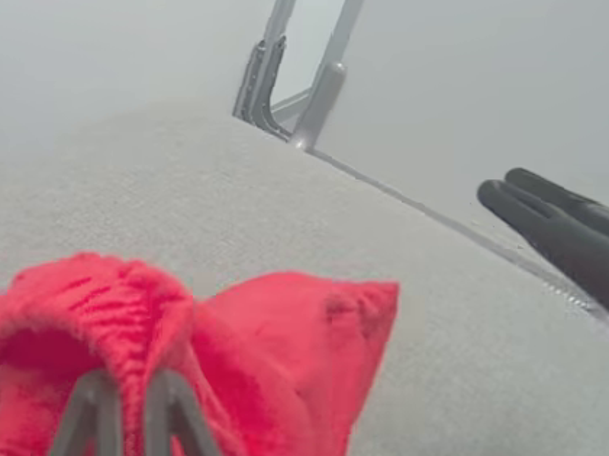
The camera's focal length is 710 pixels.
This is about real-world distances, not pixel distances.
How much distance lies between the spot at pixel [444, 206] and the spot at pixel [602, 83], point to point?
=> Approximately 0.284 m.
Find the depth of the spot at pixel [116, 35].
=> Approximately 1.008 m.
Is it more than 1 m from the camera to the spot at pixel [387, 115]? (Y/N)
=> Y.
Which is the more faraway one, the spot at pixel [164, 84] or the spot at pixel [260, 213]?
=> The spot at pixel [164, 84].
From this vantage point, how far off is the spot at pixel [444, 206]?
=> Approximately 1.291 m.
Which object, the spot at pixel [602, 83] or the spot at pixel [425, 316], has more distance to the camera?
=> The spot at pixel [602, 83].
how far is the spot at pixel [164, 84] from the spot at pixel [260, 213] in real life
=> Approximately 0.690 m.
